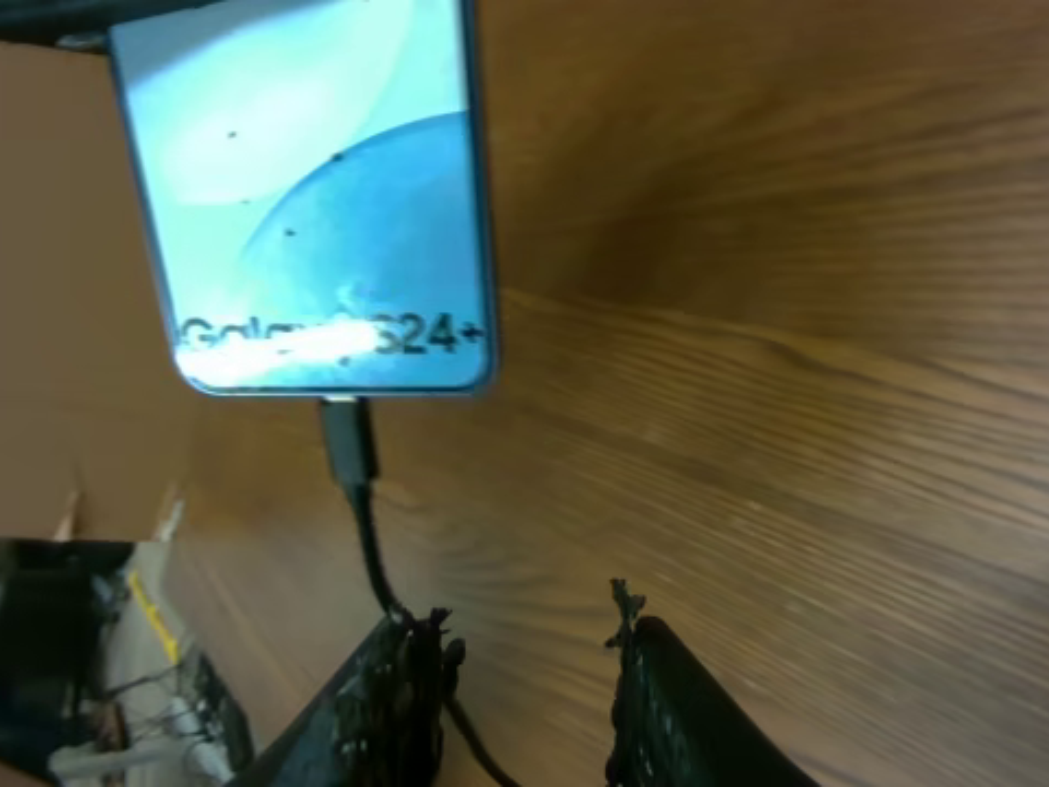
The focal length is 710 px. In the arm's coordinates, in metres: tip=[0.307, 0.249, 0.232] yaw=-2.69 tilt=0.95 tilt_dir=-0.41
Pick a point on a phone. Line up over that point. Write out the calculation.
Phone: pixel (304, 99)
Where the gripper would land: (969, 594)
Error right in the picture ≈ -0.047 m
Error up in the picture ≈ 0.098 m
Picture right, in the arm's axes = (cos(yaw), sin(yaw)) = (cos(-2.69), sin(-2.69)) = (-0.900, -0.436)
Picture up, in the arm's axes = (-sin(yaw), cos(yaw)) = (0.436, -0.900)
Move = error right × picture right + error up × picture up = -0.047 × (-0.900, -0.436) + 0.098 × (0.436, -0.900) = (0.085, -0.068) m
Target = tip + move = (0.307, 0.249) + (0.085, -0.068) = (0.392, 0.181) m
Distance to move = √(0.085² + (-0.068)²) = 0.109 m
Lined up to begin with (within 0.02 m)? 0.109 ≥ 0.02, so no
